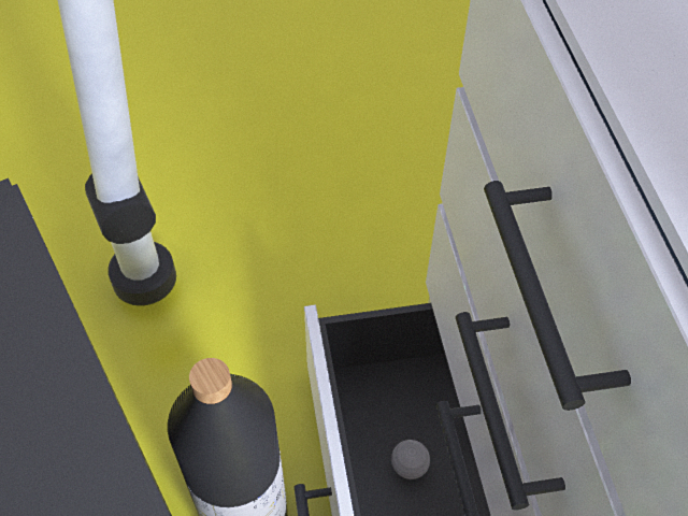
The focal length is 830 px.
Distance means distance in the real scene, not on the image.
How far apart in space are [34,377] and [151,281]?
0.554 metres

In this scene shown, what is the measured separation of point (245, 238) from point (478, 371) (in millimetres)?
567

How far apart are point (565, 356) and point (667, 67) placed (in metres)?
0.157

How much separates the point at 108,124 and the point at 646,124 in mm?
538

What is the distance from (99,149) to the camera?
812 mm

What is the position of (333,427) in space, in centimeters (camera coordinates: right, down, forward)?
(-1.0, 15.8, 76.9)

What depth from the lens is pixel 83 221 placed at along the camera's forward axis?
1085mm

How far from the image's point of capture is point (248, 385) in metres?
0.660

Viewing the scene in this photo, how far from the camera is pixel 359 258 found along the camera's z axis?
3.456 ft

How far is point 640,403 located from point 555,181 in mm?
132

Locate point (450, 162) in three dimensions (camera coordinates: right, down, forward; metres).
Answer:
(0.088, -0.078, 0.685)

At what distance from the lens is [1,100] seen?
1221mm

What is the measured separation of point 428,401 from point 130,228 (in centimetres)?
38.1

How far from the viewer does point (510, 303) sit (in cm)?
57.7

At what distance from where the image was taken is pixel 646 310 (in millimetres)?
377

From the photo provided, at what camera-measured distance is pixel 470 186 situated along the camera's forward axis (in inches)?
25.07

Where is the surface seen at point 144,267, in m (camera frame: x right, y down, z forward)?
(-0.237, 0.011, 0.972)

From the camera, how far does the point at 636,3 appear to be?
1.505 ft
